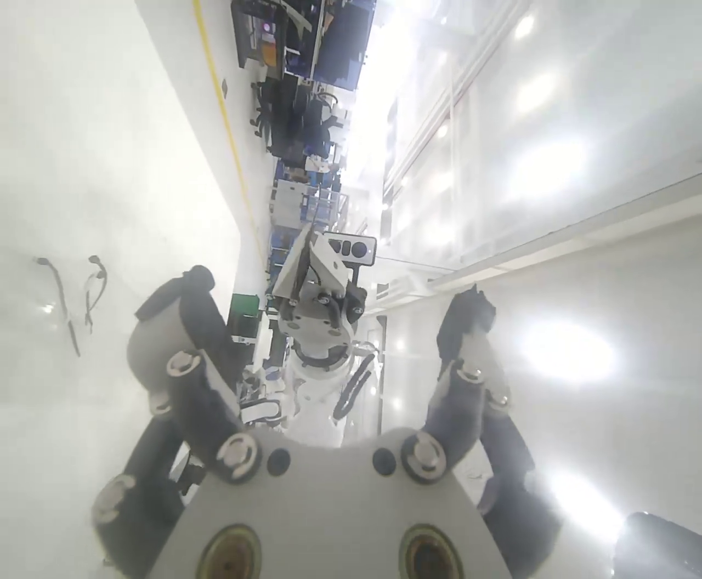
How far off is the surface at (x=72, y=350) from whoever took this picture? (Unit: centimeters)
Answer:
23.2
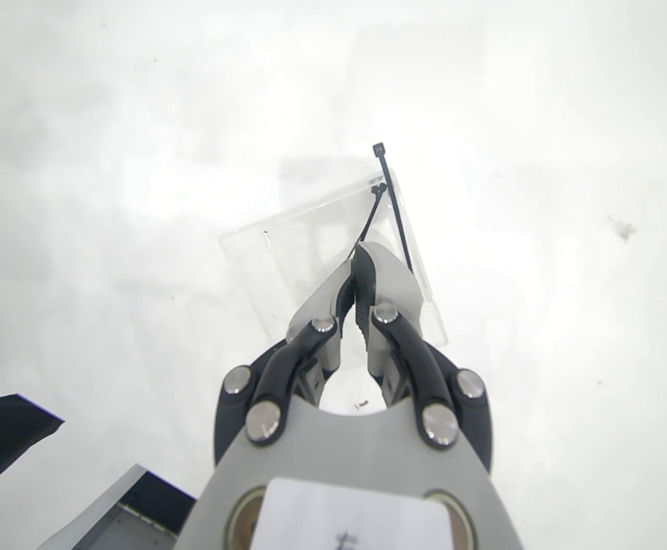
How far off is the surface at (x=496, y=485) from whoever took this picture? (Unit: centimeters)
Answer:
19.2
